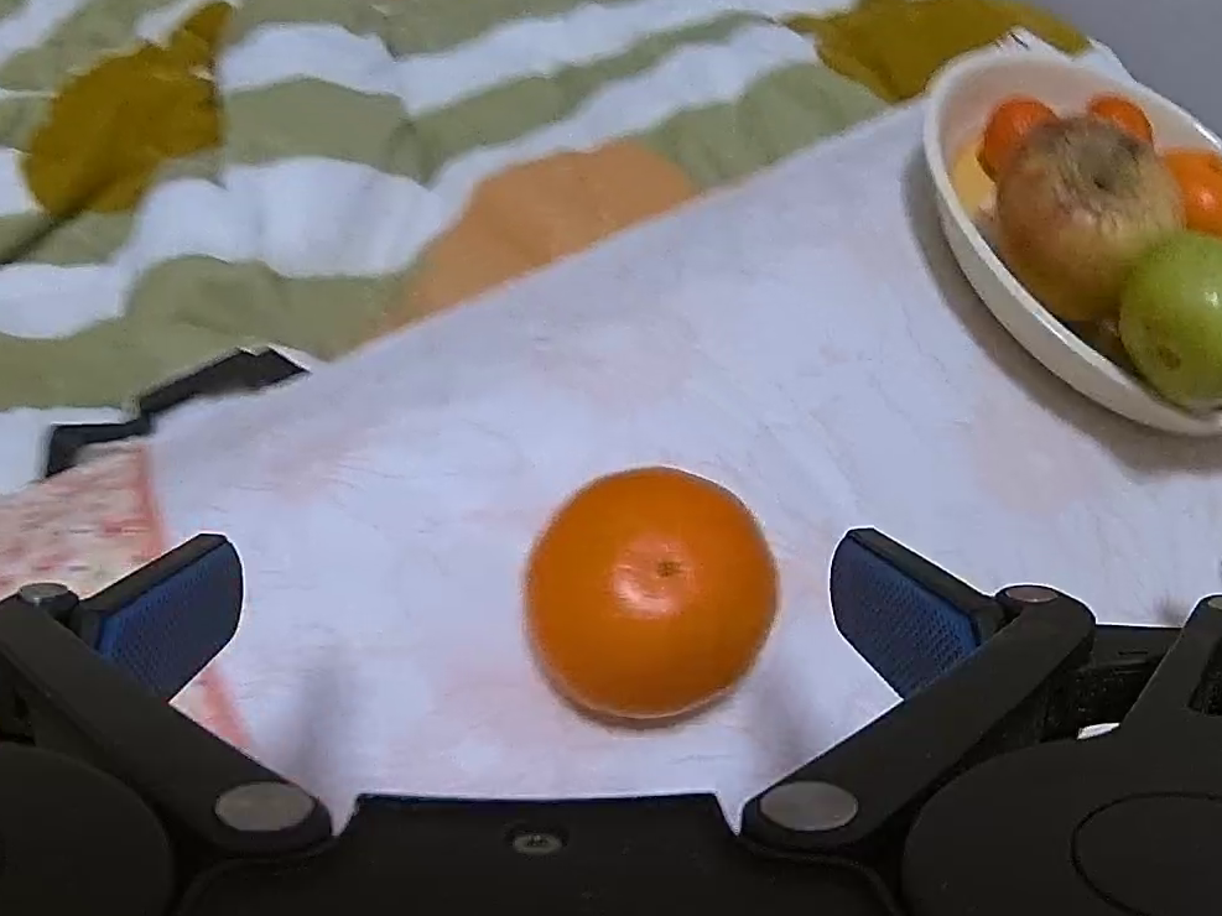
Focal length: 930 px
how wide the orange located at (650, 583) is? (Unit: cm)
5.7 cm

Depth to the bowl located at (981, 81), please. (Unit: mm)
345 mm

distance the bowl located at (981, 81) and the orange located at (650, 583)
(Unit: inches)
10.8 in

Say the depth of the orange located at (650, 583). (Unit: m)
0.189 m

